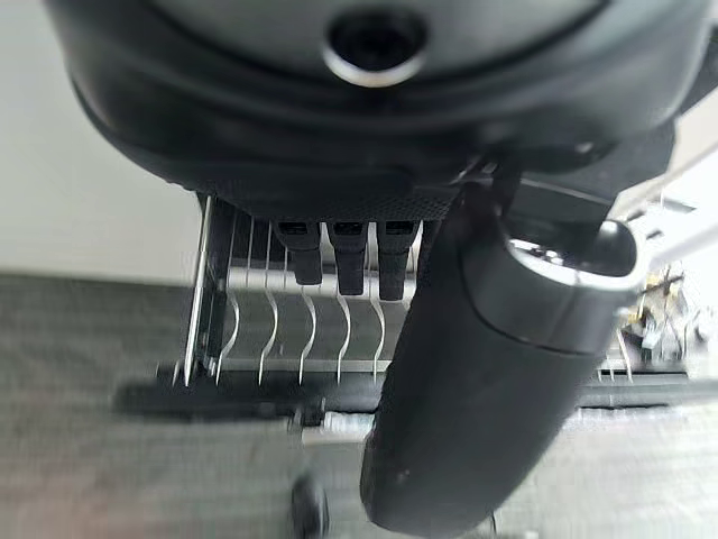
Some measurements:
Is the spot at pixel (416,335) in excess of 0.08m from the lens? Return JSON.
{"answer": false}

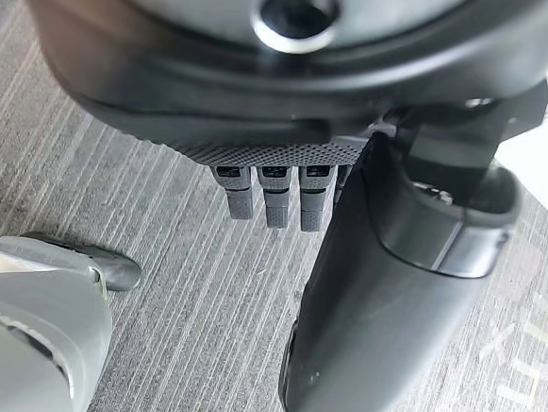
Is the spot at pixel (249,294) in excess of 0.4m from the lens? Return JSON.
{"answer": true}

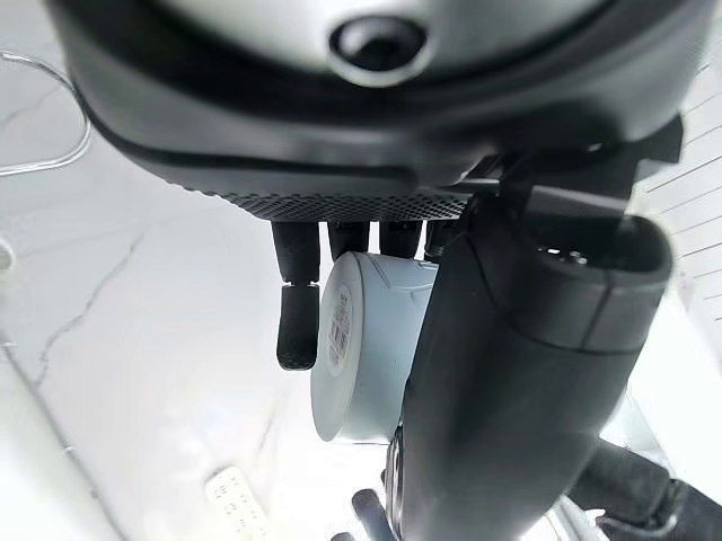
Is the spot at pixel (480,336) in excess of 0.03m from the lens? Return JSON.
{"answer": true}

